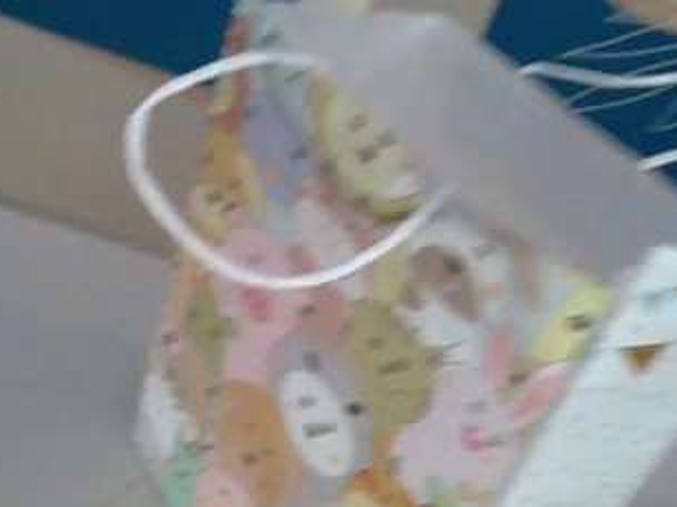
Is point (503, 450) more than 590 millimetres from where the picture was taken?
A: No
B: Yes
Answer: A
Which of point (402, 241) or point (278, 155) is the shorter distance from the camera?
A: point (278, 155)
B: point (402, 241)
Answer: B
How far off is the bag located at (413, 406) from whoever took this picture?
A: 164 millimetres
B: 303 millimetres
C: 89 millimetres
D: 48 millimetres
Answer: B
